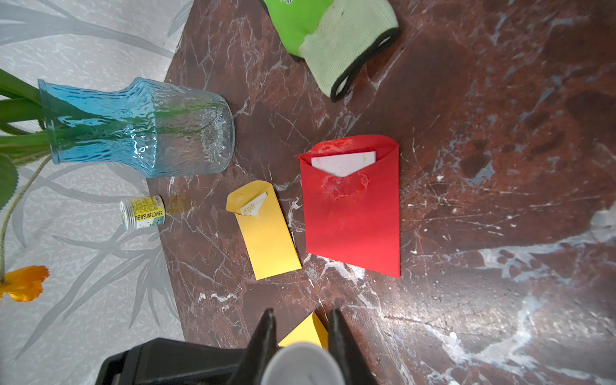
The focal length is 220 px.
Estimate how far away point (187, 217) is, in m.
0.511
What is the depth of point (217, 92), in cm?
36.1
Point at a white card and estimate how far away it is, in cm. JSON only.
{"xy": [341, 165], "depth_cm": 21.8}
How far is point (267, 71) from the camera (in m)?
0.278
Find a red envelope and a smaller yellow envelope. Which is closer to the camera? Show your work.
Red envelope: at (351, 206), depth ~ 21.7 cm
Smaller yellow envelope: at (272, 253), depth ~ 31.3 cm
Compare the depths: 21.7 < 31.3
Closer to the camera: red envelope
